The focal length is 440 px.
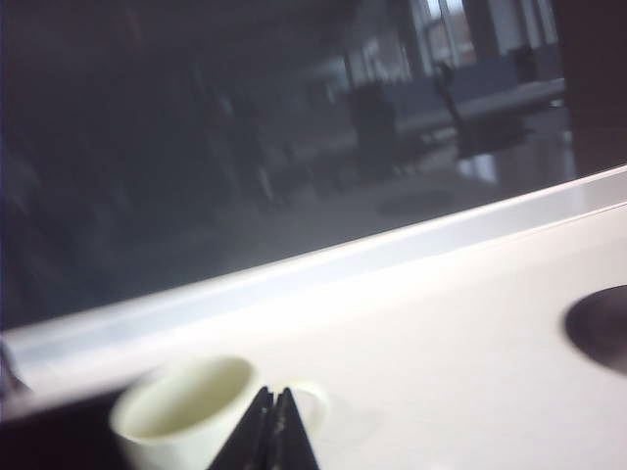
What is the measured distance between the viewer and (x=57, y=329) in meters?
0.59

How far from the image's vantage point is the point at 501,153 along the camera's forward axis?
669 millimetres

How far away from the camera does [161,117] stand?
579mm

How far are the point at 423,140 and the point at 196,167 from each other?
323 millimetres

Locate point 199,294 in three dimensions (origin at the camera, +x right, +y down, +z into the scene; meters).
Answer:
(-0.165, 0.084, 0.614)

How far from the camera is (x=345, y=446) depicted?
331 mm

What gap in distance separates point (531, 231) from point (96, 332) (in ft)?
2.08

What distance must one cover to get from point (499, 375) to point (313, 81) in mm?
427

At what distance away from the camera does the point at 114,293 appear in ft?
2.02

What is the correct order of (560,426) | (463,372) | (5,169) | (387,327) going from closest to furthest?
(560,426)
(463,372)
(387,327)
(5,169)

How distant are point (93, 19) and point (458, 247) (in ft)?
1.86

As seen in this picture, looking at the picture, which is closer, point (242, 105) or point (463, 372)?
point (463, 372)

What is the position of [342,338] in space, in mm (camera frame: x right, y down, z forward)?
(26, 116, 492)

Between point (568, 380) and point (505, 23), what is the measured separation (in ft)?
1.64

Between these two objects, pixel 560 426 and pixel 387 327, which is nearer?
pixel 560 426

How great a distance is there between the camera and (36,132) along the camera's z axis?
55.6 cm

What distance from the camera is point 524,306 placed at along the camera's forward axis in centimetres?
46.7

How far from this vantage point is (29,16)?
20.84 inches

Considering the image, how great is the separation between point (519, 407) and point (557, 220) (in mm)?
431

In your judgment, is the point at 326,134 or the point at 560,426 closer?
the point at 560,426

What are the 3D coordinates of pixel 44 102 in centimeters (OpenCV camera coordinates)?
(-33.8, -16.2, 55.1)

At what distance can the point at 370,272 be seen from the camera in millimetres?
646

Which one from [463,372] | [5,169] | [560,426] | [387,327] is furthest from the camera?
[5,169]
